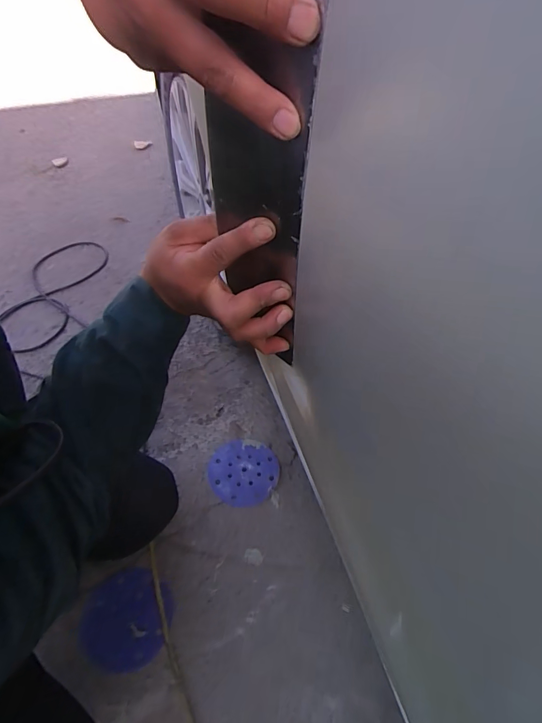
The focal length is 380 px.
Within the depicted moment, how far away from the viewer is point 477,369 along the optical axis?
0.600 metres

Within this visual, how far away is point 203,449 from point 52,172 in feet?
3.799

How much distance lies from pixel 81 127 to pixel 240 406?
4.401 ft

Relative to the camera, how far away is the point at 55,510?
286 mm

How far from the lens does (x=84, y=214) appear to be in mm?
1230

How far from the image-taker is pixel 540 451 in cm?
53.2

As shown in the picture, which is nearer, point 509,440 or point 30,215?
point 509,440

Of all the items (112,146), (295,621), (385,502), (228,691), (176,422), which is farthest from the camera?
(112,146)

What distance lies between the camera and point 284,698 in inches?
22.84

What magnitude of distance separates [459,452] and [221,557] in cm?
45.0

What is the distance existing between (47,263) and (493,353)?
1157mm

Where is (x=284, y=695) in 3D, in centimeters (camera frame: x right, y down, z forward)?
(2.2, 52.6, 58.4)

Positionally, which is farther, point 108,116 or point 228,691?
point 108,116

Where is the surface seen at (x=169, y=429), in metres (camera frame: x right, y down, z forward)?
(-0.227, 0.155, 0.856)

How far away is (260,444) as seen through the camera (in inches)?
32.24

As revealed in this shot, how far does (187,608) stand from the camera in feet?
2.091

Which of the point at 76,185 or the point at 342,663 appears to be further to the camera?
the point at 76,185

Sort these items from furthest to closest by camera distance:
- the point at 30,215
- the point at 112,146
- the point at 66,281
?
1. the point at 112,146
2. the point at 30,215
3. the point at 66,281

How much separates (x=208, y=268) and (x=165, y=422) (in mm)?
627

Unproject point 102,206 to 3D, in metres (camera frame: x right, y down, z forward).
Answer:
(-0.541, -0.498, 1.257)

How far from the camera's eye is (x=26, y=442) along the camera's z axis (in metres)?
0.324

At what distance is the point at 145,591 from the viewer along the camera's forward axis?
2.137 ft

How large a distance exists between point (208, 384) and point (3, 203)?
96.4 centimetres
